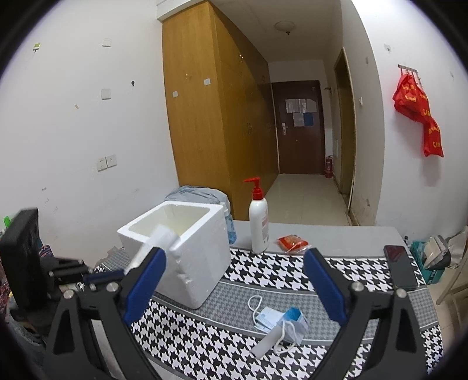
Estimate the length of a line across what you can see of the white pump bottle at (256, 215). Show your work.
Real span ~ 5.1 cm
Endpoints: (248, 216), (268, 214)
Apparent span = sqrt((268 - 248)**2 + (216 - 214)**2) = 20 px
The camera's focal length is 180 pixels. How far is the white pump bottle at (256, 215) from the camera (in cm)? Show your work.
Distance = focal length * real span / apparent span = 180 * 5.1 / 20 = 45.9 cm
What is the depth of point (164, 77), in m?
1.398
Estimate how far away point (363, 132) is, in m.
1.299
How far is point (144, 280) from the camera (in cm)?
7.8
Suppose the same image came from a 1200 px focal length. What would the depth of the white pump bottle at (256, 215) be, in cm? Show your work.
Distance = focal length * real span / apparent span = 1200 * 5.1 / 20 = 306.0 cm
